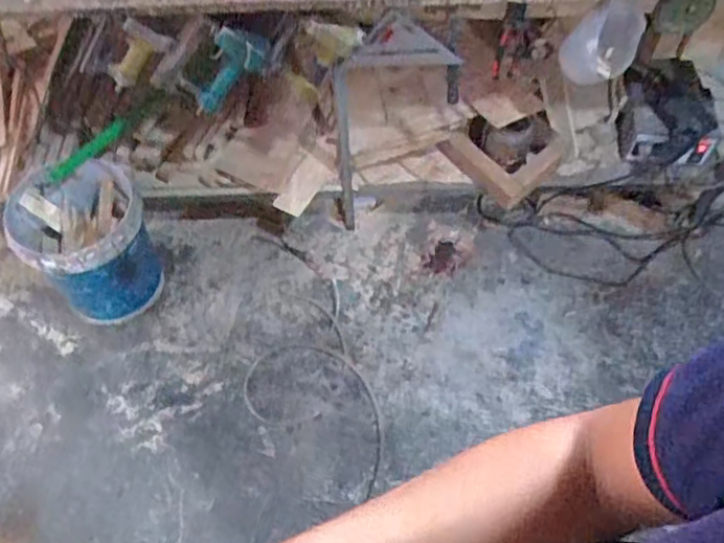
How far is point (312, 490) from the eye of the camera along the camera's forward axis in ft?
4.524

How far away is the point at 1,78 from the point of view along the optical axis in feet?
5.166

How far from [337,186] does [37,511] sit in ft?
3.307

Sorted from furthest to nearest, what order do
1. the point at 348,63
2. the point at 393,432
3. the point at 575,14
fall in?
the point at 393,432 → the point at 348,63 → the point at 575,14

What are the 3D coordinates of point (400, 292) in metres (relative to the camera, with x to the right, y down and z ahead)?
(0.096, 0.054, 1.628)

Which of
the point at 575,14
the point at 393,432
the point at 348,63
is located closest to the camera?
the point at 575,14

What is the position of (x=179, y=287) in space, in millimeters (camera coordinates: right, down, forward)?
(-474, 41, 1667)

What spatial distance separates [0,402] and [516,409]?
1192 millimetres

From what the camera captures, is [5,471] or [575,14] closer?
[575,14]

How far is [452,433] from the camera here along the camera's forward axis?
57.43 inches

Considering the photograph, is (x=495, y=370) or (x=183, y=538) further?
(x=495, y=370)

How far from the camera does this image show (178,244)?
5.771 ft

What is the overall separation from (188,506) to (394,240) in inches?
32.70

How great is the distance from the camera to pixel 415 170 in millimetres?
1575

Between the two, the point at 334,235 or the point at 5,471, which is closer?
the point at 5,471

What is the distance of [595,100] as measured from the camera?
60.83 inches

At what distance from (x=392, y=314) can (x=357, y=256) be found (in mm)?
203

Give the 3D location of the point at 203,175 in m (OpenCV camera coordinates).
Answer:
(-0.399, -0.241, 1.633)

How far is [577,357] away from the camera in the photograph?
1.518m

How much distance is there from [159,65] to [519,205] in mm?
900

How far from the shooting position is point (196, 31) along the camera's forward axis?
1.193m

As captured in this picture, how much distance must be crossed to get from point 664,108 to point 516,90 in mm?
377

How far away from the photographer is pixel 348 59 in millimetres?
1274
